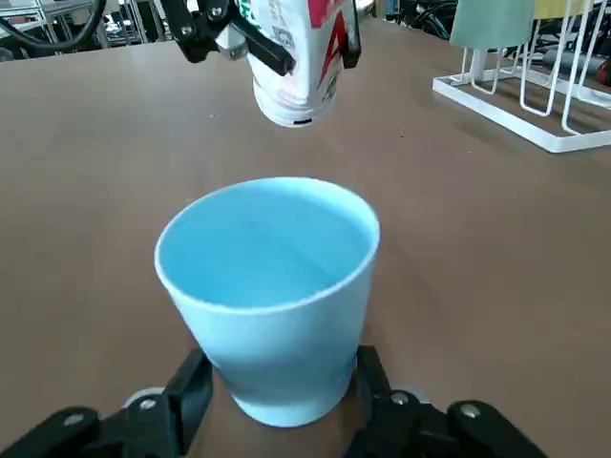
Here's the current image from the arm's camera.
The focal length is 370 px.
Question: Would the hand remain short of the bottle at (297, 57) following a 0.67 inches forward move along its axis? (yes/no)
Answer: Yes

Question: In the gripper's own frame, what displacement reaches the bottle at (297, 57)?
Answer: Right by 0.1 inches / up by 5.4 inches / forward by 1.7 inches

